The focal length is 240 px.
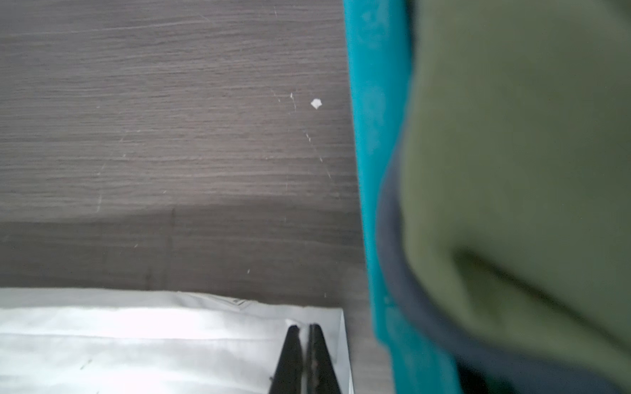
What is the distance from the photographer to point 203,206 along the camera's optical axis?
172 mm

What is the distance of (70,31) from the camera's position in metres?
0.209

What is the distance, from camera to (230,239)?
16.7 cm

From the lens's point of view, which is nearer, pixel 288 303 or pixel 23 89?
pixel 288 303

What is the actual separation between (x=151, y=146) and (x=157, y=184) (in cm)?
3.0

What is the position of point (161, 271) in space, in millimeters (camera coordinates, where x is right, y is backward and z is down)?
(-110, -167, 50)

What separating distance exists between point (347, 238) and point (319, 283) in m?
0.033

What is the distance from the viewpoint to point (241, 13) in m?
0.195

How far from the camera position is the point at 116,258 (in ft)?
0.562

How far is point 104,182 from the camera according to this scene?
0.182 metres

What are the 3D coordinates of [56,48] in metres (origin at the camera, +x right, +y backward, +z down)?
(-0.233, -0.208, -0.126)

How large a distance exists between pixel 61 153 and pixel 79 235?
0.226 ft

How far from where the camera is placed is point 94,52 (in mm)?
203

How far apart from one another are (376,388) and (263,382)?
0.225ft

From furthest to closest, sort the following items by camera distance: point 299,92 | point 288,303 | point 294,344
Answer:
point 299,92 > point 288,303 > point 294,344

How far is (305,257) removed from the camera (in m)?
0.161

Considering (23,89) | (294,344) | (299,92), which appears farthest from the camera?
(23,89)

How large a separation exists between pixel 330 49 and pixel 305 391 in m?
0.195

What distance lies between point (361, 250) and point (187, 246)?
0.399 ft

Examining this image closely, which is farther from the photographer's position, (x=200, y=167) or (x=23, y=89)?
(x=23, y=89)

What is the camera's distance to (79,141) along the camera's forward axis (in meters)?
0.190

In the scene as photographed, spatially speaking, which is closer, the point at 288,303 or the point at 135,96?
the point at 288,303

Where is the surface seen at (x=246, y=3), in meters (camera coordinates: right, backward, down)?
(-0.057, -0.196, -0.150)
